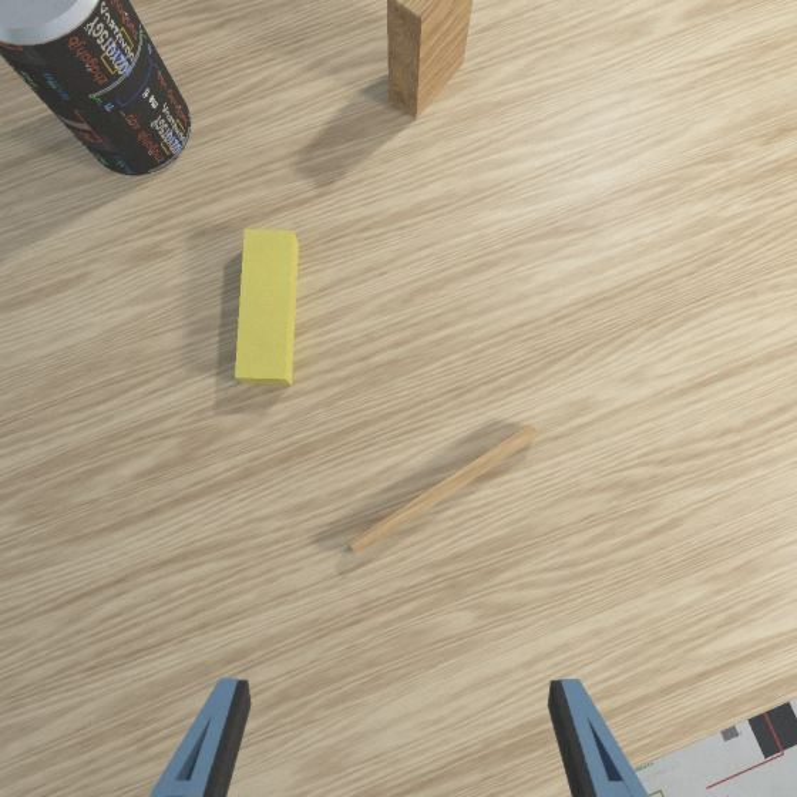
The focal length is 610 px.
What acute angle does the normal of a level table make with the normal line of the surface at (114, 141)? about 90°
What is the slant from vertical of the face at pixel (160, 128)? about 0°
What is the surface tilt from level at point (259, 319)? about 0°
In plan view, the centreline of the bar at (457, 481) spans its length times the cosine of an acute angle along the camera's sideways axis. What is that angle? about 33°
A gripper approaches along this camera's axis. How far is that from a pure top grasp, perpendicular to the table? about 8°
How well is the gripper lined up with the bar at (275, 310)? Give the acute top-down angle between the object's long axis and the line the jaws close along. about 89°
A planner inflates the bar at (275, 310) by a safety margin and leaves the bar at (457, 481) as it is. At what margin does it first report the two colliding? about 0.096 metres
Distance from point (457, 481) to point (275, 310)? about 0.141 metres
